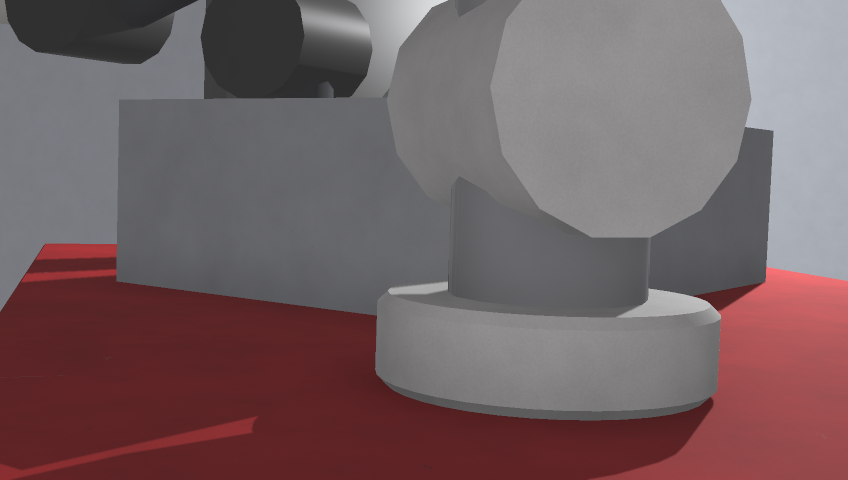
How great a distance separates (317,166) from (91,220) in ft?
10.813

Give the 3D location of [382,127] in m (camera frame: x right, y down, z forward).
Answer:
(-0.023, -0.062, 0.626)

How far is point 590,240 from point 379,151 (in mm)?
241

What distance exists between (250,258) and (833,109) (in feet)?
10.801

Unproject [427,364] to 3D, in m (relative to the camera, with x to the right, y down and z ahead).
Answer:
(0.001, 0.043, 0.399)

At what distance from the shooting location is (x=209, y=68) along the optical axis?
95.7 cm

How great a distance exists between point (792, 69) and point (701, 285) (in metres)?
3.049

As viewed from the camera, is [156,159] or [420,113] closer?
[420,113]

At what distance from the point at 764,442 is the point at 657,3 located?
0.150 m

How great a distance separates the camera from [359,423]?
1.213ft

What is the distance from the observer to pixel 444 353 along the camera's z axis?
394 mm

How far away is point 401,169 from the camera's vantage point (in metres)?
0.619

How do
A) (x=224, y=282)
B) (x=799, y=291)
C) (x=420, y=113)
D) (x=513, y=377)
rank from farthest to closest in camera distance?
(x=799, y=291) → (x=224, y=282) → (x=420, y=113) → (x=513, y=377)

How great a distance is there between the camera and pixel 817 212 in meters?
3.657

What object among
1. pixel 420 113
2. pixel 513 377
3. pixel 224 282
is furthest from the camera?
pixel 224 282

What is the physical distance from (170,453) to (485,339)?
114mm

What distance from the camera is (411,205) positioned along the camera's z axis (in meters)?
0.616

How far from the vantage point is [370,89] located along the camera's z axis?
2.570 m

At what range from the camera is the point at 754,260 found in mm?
887

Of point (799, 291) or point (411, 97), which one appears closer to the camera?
point (411, 97)

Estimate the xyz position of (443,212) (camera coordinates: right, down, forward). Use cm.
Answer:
(1.0, -1.5, 60.4)

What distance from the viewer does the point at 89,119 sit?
12.336ft

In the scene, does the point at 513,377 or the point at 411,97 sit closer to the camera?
the point at 513,377
